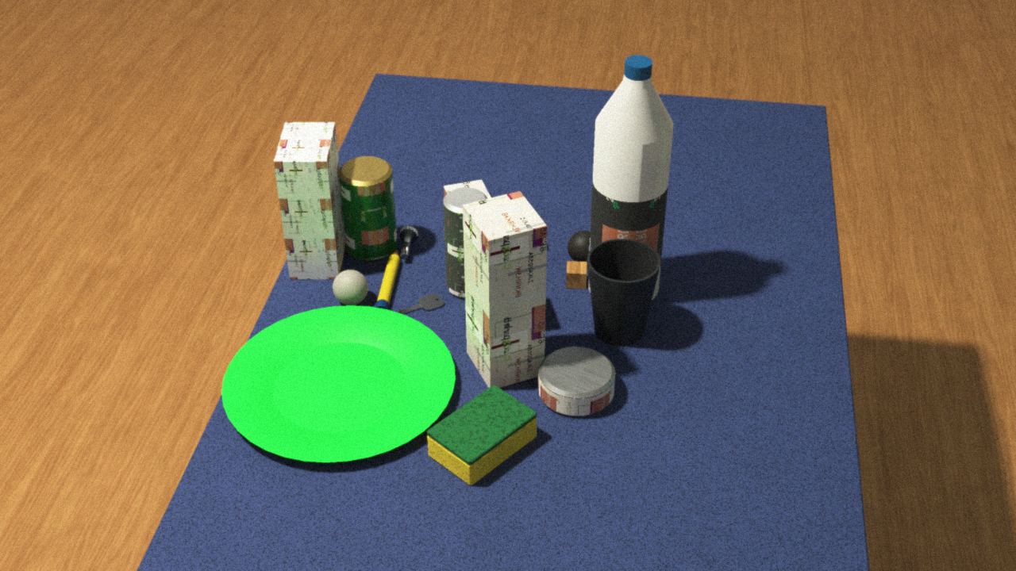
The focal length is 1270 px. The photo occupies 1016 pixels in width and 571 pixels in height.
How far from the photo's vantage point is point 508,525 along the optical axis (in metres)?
1.27

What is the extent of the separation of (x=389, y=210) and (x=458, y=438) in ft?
1.25

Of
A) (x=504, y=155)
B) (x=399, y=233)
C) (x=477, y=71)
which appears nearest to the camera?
(x=399, y=233)

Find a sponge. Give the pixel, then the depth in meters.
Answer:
(482, 434), 1.319 meters

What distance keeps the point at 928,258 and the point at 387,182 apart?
155.1cm

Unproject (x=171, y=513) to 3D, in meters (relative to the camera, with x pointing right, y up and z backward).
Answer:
(-0.341, -0.231, -1.281)

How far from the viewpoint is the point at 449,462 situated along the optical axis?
4.322ft

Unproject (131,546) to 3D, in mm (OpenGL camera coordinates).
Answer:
(-618, -429, -2079)

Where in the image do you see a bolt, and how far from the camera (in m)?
[407, 239], 1.626 m

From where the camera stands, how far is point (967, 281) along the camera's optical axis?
8.654 ft

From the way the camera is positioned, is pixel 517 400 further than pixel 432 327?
No

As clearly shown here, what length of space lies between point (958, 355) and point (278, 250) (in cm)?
141.0

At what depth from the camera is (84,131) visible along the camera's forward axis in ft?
10.23

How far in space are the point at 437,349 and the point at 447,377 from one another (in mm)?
51

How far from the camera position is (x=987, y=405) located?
234.1cm

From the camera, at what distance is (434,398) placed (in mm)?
1396

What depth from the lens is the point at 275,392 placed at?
4.650 ft

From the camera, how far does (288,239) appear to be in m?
1.55

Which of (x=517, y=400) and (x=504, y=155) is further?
(x=504, y=155)
